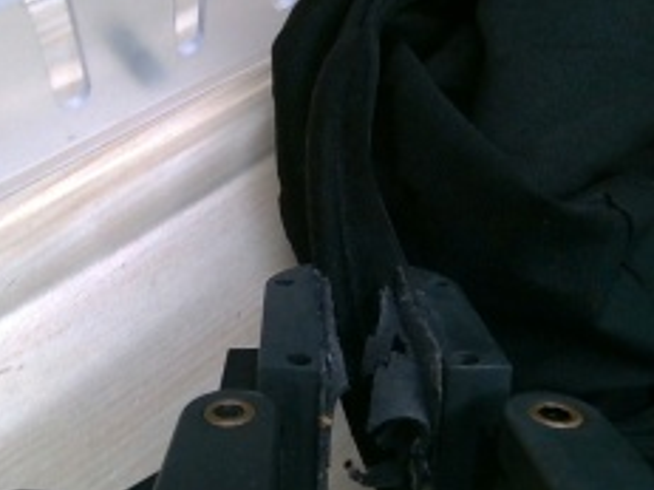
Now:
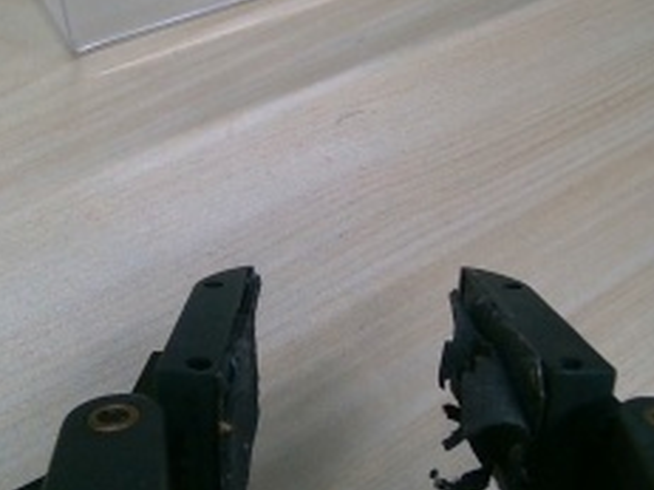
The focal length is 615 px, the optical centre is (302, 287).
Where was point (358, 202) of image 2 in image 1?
out of view
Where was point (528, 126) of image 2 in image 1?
[189, 347]
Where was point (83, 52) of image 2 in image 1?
out of view
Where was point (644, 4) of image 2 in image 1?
hidden
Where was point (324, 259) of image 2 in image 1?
out of view
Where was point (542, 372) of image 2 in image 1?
on the gripper
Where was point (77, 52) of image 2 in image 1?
out of view
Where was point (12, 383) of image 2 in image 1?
out of view
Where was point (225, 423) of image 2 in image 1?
on the gripper
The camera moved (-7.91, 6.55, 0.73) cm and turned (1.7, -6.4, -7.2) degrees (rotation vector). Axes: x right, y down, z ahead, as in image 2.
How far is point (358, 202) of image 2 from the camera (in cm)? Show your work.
Match in image 1: out of view, so can't triangulate
Depth by eye ≈ 15.3 cm
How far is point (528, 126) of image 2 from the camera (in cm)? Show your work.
Match in image 1: (189, 347)
Lens distortion: small
Without the rotation = (189, 347) rotated by (-1.7, 6.4, 7.2) degrees = (251, 354)
Shift in x = 251 − 528 = -277 px
Pixels from centre = 251 − 302 = -51 px
Depth = (focal length × move right − pixels from centre × move ahead) ÷ shift = (615 × (-7.91) − (-51) × 0.73) ÷ (-277) = (-4864.65 − (-37.23)) ÷ (-277) = -4827.42 ÷ (-277) = 17.4 cm
